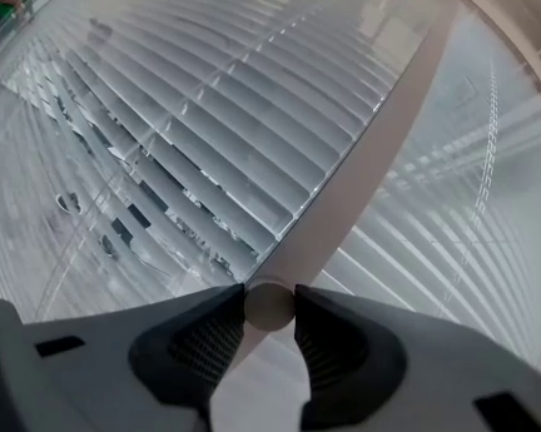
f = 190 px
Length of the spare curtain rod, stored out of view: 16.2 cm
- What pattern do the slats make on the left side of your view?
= Parallel diagonal stripes
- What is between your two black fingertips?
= A small round beige object
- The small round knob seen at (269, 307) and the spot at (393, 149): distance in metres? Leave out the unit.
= 0.139
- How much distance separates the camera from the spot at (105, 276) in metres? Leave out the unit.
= 0.137
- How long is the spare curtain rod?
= 16.2 cm
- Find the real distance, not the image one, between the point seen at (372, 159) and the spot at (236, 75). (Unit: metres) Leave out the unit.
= 0.150
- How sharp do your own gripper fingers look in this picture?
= They look soft and somewhat blurry.
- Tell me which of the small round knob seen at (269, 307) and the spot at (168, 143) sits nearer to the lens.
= small round knob seen at (269, 307)
